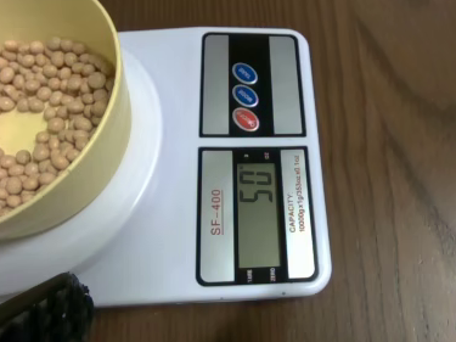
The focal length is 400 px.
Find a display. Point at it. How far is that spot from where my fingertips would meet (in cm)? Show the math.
Where the fingertips would meet: at (274, 302), depth: about 9.5 cm
Display: at (255, 197), depth: about 19.5 cm
Forward = object depth - fingertip depth = 19.5 - 9.5 = 10.0 cm
Right of the fingertips: about -1.0 cm
Down from the fingertips: about -1.6 cm
Total distance = sqrt(forward^2 + right^2 + down^2) = sqrt(10.0^2 + (-1.0)^2 + (-1.6)^2) = 10.2 cm
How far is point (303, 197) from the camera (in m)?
0.197
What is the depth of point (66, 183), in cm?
13.8
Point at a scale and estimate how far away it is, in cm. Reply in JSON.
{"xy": [201, 228], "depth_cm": 18.6}
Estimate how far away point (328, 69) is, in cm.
24.6
